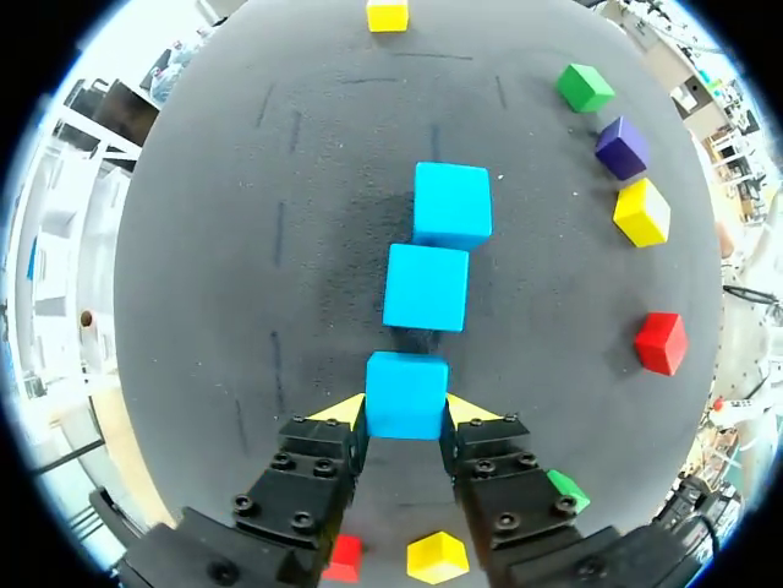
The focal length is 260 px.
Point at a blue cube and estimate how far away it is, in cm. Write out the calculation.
Position in the image: (404, 395)
Edges: (364, 393), (446, 399)
Size in the image = √((446 - 364)² + (399 - 393)²) = 82 px
True size ≈ 3.1 cm
Distance = focal length × true size / size in the image = 260 × 3.1 / 82 = 9.8 cm
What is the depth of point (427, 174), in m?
0.092
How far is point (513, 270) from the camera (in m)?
0.121
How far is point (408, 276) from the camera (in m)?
0.092
